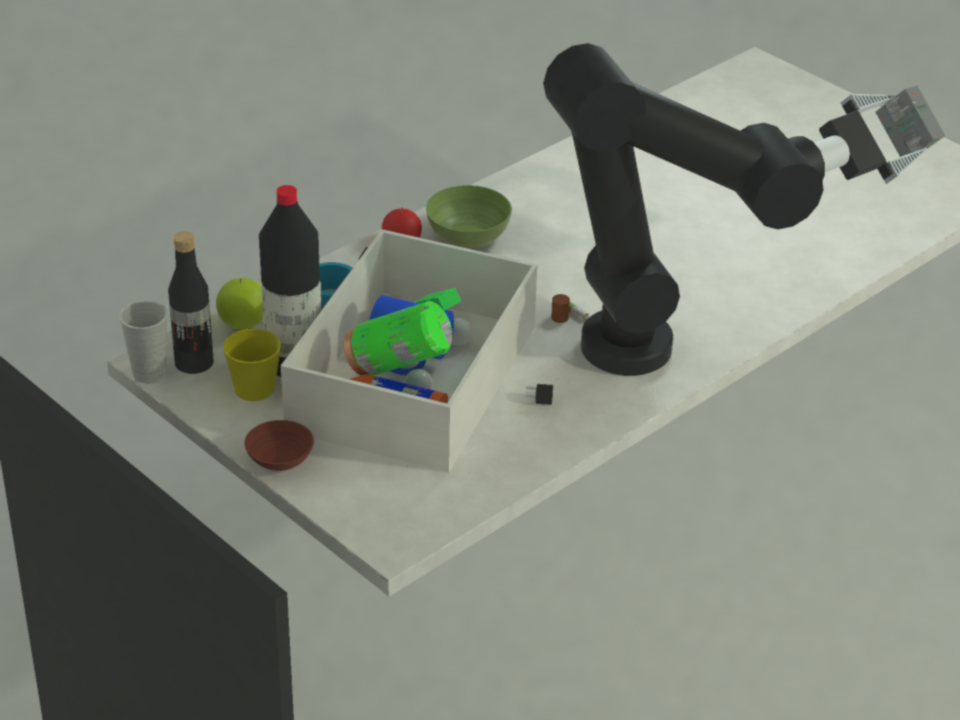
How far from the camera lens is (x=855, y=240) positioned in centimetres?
339.4

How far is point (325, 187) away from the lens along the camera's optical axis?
493.9cm

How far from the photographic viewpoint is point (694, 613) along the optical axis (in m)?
3.79

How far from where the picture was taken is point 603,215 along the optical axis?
292.6 cm

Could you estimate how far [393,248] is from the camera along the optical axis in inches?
125.21

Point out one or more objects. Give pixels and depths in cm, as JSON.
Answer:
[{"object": "jar", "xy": [398, 339], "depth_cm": 291.1}, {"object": "bottle", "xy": [189, 310], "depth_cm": 299.3}]

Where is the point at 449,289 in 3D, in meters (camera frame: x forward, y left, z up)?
(3.064, 0.046, 0.107)

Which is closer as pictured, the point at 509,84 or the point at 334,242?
the point at 334,242

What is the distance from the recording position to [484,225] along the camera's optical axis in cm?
339.6

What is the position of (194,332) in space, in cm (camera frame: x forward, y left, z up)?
(301.9, 42.9, 4.1)

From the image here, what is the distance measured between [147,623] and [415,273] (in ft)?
2.33

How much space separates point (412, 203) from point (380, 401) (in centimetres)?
207.5

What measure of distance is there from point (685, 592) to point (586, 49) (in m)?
1.35

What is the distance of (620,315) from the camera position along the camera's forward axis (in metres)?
3.01

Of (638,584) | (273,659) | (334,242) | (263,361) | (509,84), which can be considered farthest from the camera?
(509,84)

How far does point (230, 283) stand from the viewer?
3129 mm

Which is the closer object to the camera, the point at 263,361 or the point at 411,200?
the point at 263,361

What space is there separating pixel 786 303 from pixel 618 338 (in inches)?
13.13
